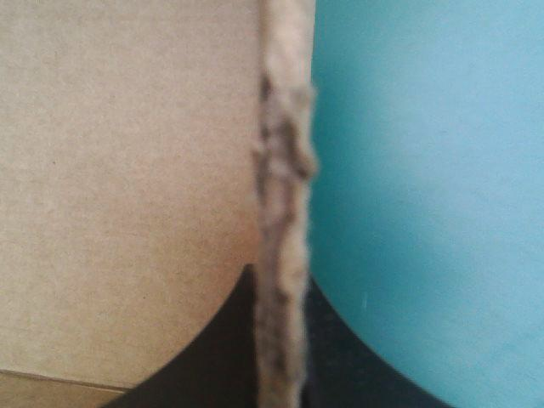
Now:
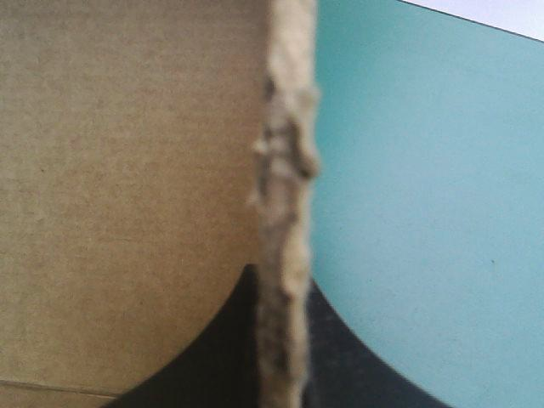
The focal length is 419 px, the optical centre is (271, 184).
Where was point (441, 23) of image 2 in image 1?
out of view
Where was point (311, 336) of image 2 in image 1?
on the gripper
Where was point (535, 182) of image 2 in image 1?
out of view
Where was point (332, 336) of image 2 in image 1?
on the gripper
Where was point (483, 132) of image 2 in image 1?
out of view
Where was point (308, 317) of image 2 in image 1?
on the gripper
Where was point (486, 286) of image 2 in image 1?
out of view
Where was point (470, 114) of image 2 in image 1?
out of view
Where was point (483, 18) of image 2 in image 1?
out of view
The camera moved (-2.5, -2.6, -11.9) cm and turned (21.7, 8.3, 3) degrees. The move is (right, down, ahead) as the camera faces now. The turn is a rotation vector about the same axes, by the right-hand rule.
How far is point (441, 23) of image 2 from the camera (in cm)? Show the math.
In image 1: out of view, so can't triangulate
Estimated depth ≈ 40.4 cm
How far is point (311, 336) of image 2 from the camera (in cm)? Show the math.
In image 1: it moves with the camera, so can't triangulate
Estimated depth ≈ 8.3 cm
